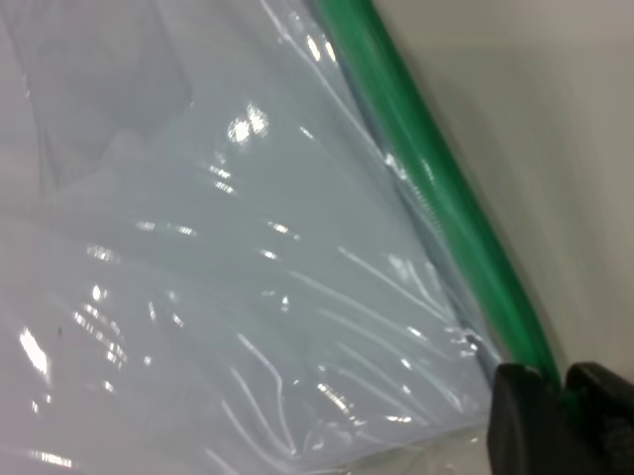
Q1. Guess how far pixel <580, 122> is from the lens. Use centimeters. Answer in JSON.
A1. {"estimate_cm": 15.9}

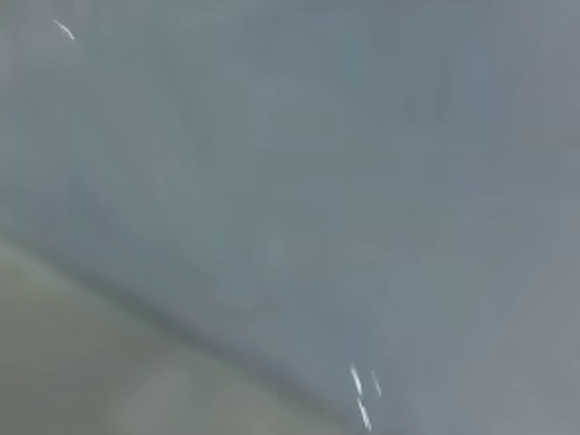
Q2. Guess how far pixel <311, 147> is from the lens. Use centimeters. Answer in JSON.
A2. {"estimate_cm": 47.3}

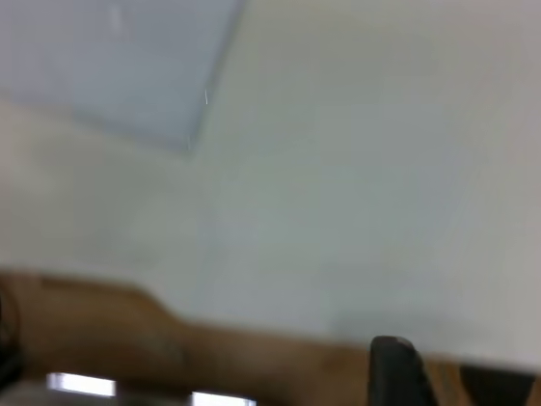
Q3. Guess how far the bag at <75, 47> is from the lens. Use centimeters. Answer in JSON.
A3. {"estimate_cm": 57.5}

